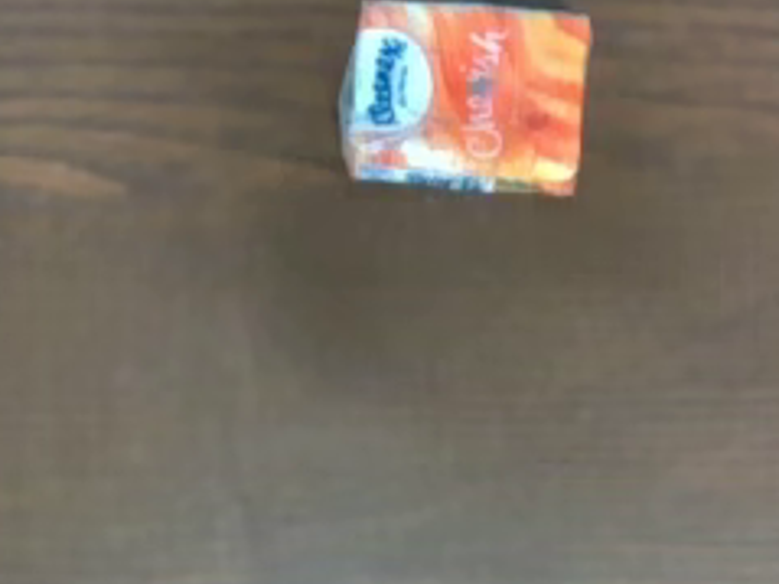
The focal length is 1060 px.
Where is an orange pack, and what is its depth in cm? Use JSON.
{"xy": [467, 76], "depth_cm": 32.8}
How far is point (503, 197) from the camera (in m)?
0.351
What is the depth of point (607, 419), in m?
0.341
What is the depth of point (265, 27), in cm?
36.1
